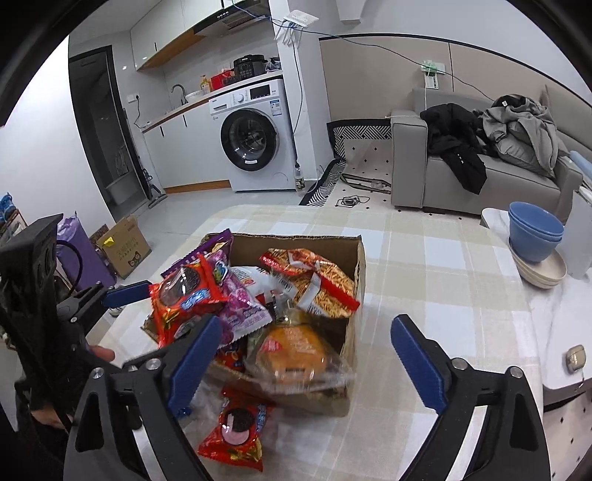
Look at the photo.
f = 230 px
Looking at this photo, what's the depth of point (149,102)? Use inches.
The camera is 77.5 in from point (149,102).

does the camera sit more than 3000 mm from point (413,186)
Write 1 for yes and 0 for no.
0

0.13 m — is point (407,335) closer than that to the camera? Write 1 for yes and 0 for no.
1

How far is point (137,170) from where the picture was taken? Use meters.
2.266 m from the camera.

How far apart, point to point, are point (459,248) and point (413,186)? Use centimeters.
I'd say 113.6 cm.

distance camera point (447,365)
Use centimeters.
Roughly 6.6 cm.

